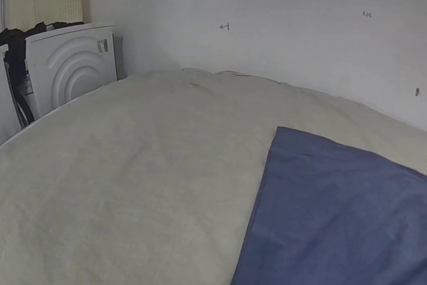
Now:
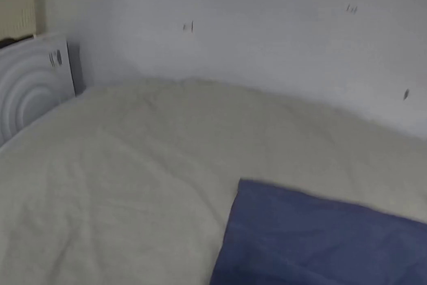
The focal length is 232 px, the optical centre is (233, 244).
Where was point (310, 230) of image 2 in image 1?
[334, 158]
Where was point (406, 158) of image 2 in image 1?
[415, 140]
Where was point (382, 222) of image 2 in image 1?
[391, 166]
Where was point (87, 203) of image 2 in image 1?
[154, 132]
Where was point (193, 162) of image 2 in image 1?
[239, 116]
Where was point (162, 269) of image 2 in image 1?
[223, 165]
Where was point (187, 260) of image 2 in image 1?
[242, 162]
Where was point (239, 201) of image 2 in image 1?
[278, 137]
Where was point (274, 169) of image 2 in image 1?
[303, 127]
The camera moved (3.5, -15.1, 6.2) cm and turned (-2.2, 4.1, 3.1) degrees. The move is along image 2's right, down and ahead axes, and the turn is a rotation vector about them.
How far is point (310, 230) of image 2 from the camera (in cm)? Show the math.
Match in image 1: (334, 158)
Lens distortion: too large to triangulate
Estimated depth ≈ 30.2 cm
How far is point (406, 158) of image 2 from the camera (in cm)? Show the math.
Match in image 1: (415, 140)
Lens distortion: too large to triangulate
Estimated depth ≈ 55.6 cm
